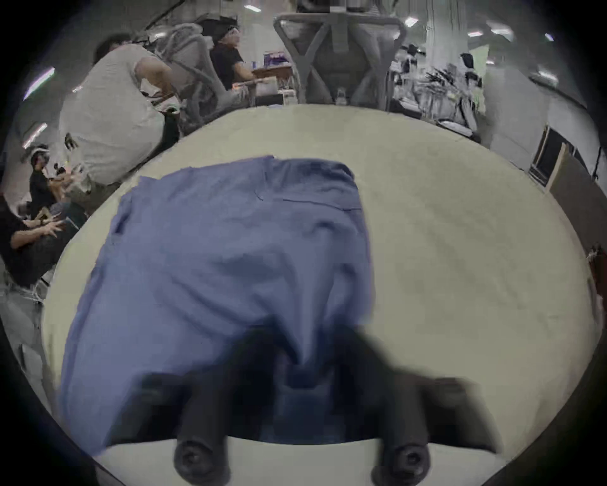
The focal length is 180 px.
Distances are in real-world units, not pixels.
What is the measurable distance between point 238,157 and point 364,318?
1.095 feet

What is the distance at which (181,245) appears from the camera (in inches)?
5.88

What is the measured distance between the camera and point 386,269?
14.8 cm

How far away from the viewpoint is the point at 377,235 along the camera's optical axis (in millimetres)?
172

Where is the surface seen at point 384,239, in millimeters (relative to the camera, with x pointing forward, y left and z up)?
(168, -81, 4)

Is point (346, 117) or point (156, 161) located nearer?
point (156, 161)

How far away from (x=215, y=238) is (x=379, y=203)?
185 mm

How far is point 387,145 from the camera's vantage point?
0.330 metres

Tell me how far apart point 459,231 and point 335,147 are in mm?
257

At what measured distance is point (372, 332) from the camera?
0.378 feet

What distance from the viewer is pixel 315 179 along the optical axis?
7.57 inches

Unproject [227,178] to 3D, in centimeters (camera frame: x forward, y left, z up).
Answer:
(20.5, 9.7, 8.2)

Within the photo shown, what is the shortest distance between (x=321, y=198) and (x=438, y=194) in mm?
195

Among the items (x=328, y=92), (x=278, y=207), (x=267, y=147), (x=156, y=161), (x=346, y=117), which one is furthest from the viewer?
(x=328, y=92)

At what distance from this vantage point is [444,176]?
10.07 inches

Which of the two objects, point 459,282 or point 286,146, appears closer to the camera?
point 459,282

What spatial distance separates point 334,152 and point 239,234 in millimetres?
240

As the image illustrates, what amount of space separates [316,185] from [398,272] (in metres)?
0.120

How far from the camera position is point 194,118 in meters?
0.835

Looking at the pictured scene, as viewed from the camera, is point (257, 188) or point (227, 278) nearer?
point (227, 278)

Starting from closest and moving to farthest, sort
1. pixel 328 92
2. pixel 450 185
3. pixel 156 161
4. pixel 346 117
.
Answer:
pixel 450 185, pixel 156 161, pixel 346 117, pixel 328 92

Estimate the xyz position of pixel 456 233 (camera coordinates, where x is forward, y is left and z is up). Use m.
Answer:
(0.169, -0.187, 0.012)

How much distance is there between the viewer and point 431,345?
0.335 feet
